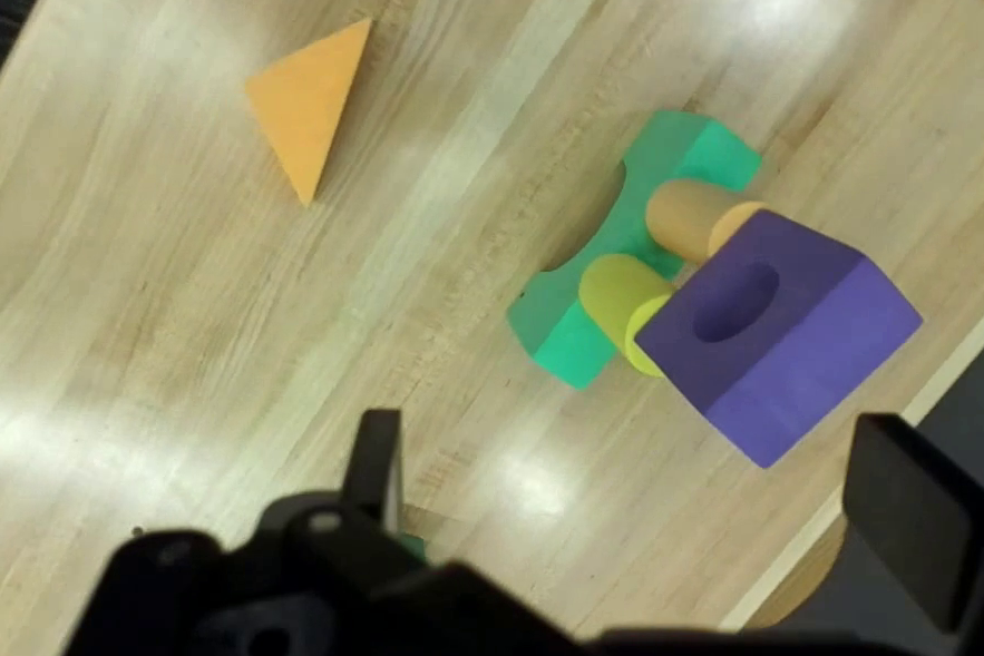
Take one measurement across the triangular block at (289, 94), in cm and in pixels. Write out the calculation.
Physical span ≈ 4.8 cm
Endpoints: (248, 81), (343, 113)
Apparent span = √((343 − 248)² + (113 − 81)²) = 100 px
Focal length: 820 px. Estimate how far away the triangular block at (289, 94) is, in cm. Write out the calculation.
Distance from the camera = focal length × physical span ÷ apparent span = 820 × 4.8 ÷ 100 = 39.4 cm
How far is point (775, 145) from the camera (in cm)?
49.7
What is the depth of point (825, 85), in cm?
49.1
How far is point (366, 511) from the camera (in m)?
0.121
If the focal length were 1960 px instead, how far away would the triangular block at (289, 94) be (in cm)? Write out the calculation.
Distance from the camera = focal length × physical span ÷ apparent span = 1960 × 4.8 ÷ 100 = 94.1 cm
